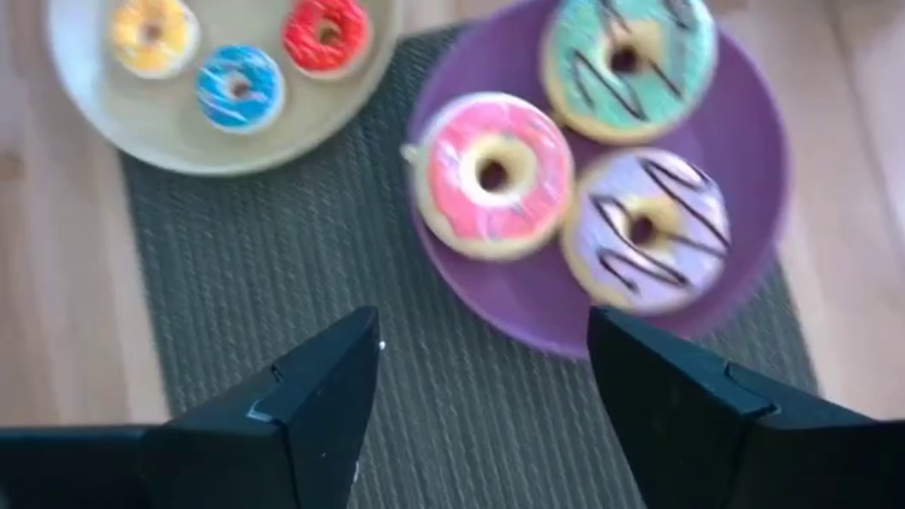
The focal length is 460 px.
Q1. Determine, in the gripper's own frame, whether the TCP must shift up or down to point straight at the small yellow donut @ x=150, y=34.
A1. up

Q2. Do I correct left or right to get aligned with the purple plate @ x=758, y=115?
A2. right

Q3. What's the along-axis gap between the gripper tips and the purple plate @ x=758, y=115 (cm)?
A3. 15.9 cm

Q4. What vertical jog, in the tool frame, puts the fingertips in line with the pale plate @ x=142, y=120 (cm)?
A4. up: 3.5 cm

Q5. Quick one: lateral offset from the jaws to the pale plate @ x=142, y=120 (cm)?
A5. left: 18.7 cm

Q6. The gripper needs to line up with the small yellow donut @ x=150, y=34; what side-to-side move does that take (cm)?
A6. left: 17.9 cm

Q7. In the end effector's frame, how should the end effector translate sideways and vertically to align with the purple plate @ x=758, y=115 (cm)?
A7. right: 15.4 cm, up: 4.0 cm

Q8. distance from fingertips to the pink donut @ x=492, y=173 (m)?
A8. 0.145 m

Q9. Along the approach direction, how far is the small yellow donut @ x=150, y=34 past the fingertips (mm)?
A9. 187 mm

